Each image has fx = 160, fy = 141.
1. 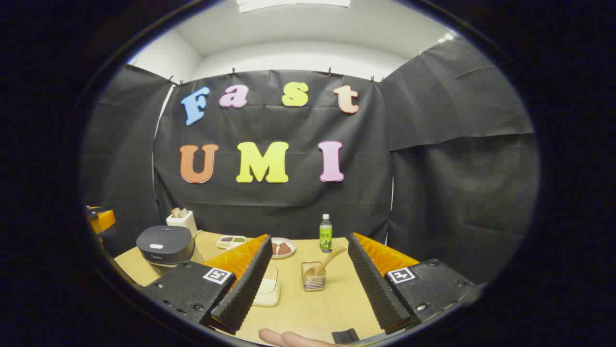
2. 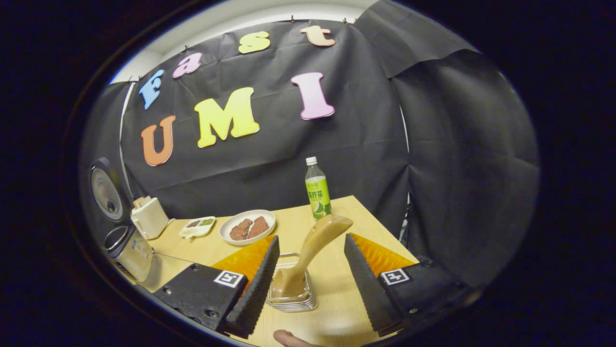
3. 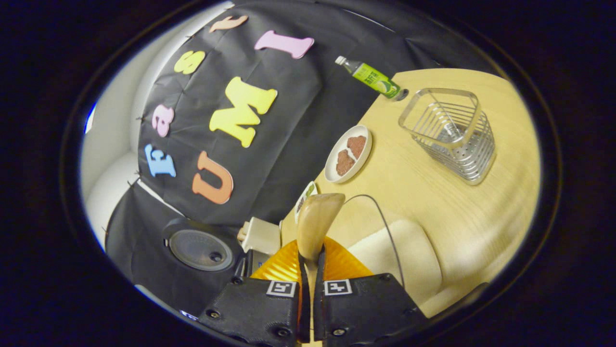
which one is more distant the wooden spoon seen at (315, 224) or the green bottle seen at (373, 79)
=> green bottle
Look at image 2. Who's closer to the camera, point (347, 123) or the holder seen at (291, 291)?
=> holder seen at (291, 291)
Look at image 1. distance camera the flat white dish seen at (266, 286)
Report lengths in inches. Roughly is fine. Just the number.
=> 15
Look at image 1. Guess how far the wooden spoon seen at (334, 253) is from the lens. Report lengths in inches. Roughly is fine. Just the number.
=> 16
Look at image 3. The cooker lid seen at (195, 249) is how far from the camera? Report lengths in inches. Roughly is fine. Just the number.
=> 11
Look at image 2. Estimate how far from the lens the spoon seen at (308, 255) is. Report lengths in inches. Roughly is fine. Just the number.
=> 5
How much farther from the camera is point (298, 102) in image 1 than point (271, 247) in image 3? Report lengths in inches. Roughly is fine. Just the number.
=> 18
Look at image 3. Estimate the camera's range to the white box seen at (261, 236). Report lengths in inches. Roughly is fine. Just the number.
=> 23
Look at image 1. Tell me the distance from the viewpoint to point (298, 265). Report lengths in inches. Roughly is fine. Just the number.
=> 22
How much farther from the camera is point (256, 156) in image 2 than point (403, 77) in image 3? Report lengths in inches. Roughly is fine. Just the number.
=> 14
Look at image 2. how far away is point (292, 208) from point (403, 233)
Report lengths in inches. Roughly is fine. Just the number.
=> 34
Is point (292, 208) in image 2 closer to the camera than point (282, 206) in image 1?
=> yes
